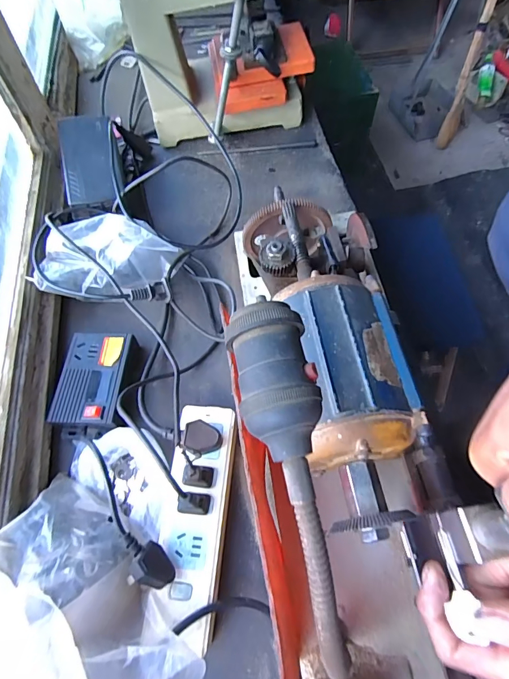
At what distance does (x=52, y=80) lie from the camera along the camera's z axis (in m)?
0.600

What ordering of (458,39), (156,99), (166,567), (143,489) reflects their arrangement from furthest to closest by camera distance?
(458,39) > (156,99) > (143,489) > (166,567)

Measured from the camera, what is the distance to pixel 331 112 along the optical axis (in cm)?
128.5

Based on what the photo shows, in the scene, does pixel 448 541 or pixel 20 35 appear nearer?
pixel 448 541

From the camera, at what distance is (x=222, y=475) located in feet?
1.171

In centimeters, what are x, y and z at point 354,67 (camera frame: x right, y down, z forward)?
(33.9, -92.3, 134.3)

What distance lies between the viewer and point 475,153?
1.580m

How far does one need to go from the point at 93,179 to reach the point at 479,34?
62.86 inches

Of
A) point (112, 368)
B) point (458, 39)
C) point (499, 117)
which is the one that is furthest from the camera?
point (458, 39)

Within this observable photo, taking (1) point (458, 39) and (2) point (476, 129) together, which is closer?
(2) point (476, 129)

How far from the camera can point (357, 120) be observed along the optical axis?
1.344 m

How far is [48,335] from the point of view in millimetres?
433

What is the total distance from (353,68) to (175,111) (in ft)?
3.548

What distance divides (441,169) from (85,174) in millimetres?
1528

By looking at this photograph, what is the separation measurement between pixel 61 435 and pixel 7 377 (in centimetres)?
7.7

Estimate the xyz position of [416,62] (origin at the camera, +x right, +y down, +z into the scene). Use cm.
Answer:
(74.1, -126.6, 180.7)

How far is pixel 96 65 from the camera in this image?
0.683m

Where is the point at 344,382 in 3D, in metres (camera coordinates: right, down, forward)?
(0.056, 0.026, 0.245)

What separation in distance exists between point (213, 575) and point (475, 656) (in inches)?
7.47

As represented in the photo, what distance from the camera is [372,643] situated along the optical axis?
0.279m

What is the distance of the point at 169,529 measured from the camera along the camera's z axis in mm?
336

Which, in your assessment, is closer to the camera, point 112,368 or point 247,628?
point 247,628
